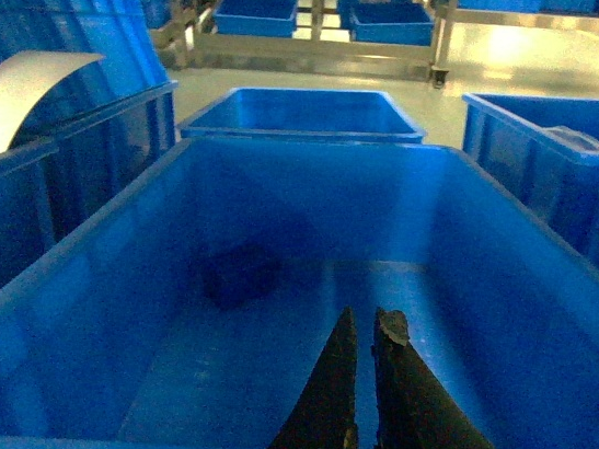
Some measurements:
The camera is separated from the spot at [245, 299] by 0.480 m.
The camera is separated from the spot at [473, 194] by 0.423 m.
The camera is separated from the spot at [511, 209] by 0.343 m.
